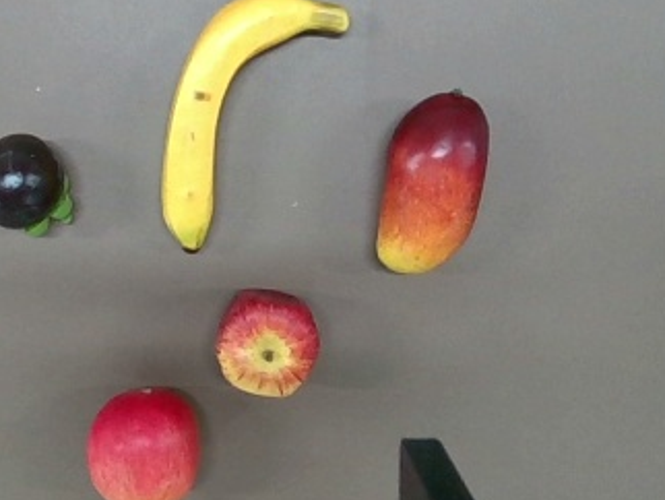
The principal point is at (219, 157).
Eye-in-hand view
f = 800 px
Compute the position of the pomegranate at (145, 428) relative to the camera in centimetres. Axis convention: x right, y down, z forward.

[-4.7, 17.4, 51.2]

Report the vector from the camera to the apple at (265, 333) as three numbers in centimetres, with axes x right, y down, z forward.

[2.9, 11.1, 50.5]

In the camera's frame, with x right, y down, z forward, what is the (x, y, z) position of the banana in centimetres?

[2.4, -8.6, 51.7]

